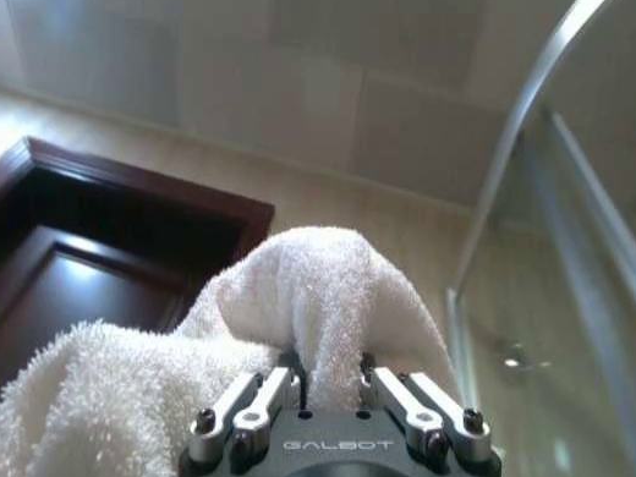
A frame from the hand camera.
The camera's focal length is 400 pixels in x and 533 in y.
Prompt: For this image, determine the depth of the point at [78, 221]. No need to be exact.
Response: 1.19 metres.

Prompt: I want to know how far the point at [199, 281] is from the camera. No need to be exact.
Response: 1.09 metres.

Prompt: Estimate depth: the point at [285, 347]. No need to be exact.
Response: 0.22 metres.

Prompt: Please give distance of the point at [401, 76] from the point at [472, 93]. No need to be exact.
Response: 0.21 metres.

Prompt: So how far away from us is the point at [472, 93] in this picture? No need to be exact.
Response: 1.19 metres.

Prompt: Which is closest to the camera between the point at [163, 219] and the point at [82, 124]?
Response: The point at [163, 219].

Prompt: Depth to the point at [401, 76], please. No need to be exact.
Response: 1.21 metres.

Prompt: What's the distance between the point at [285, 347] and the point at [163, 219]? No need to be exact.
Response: 1.04 metres.

